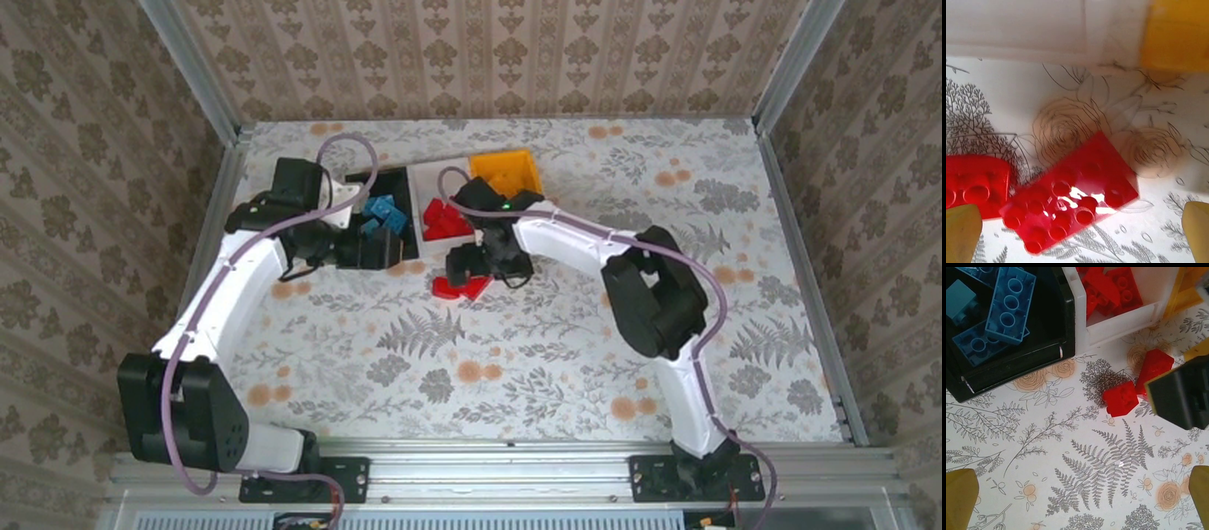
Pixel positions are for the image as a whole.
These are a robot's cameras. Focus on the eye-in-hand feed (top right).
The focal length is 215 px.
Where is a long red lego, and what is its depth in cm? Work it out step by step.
Location: (1072, 200)
Endpoints: (1048, 169), (1088, 225)
Apparent size = sqrt((1088 - 1048)^2 + (225 - 169)^2) = 69 px
Actual size: about 3.0 cm
Distance = focal length * actual size / apparent size = 215 * 3.0 / 69 = 9.3 cm
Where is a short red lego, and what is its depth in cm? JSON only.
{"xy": [954, 186], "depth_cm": 10.5}
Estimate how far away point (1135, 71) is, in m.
0.10
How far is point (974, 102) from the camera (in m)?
0.12
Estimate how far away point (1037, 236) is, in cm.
10.5
